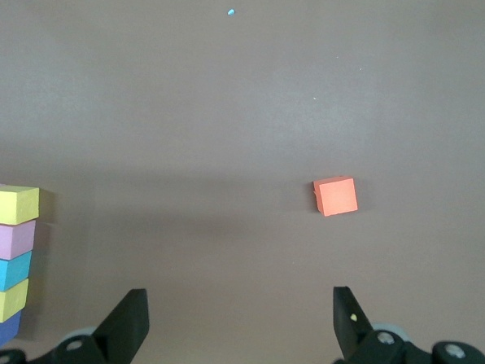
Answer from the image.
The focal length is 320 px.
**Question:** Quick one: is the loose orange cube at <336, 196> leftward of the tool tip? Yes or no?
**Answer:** no

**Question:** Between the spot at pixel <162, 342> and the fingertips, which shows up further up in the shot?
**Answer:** the fingertips

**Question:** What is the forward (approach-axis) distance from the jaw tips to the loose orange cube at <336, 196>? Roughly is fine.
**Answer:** 39 cm

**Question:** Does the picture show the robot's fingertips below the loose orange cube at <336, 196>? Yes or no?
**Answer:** yes

